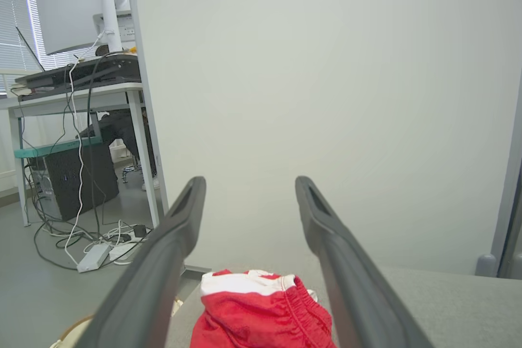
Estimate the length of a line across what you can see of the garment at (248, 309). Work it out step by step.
Actual size ≈ 14.6 cm
Edge pixels: (205, 309), (324, 309)
Apparent size = 324 - 205 = 119 px
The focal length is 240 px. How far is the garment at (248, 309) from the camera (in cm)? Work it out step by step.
Distance = focal length × actual size / apparent size = 240 × 14.6 / 119 = 29.4 cm
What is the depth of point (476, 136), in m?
0.542
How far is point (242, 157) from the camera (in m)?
0.744
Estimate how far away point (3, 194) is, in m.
1.983
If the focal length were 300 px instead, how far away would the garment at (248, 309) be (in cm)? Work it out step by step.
Distance = focal length × actual size / apparent size = 300 × 14.6 / 119 = 36.8 cm
